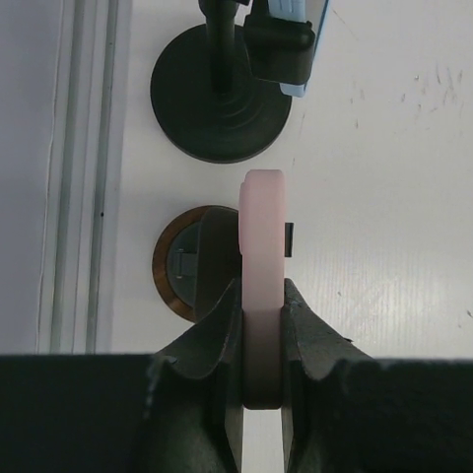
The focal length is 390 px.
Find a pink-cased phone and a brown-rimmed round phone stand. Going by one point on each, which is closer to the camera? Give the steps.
Pink-cased phone: pixel (264, 227), depth ≈ 11.4 cm
Brown-rimmed round phone stand: pixel (182, 266), depth ≈ 28.4 cm
Comparison: 11.4 < 28.4
Closer to the camera: pink-cased phone
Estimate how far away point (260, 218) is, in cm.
11.4
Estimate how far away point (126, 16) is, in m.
0.320
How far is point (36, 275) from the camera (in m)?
0.306
